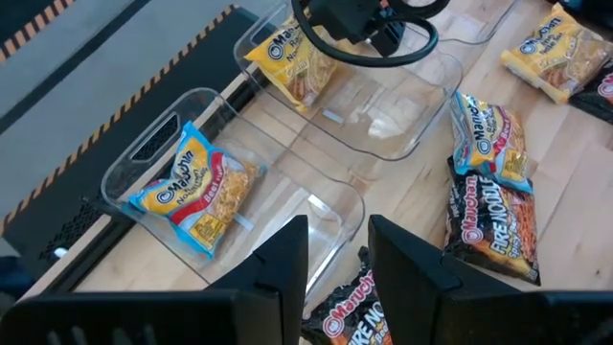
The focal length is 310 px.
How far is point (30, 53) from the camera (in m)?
1.427
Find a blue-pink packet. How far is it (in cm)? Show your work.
Pixel: (195, 187)
Edge pixels: (173, 223), (220, 148)
Span in the image = sqrt((220 - 173)**2 + (223 - 148)**2) = 89 px
Physical span ~ 11.2 cm
Distance from the camera = focal length * physical span / span in the image = 310 * 11.2 / 89 = 39.0 cm
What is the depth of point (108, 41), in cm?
144.3
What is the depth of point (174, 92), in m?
1.356
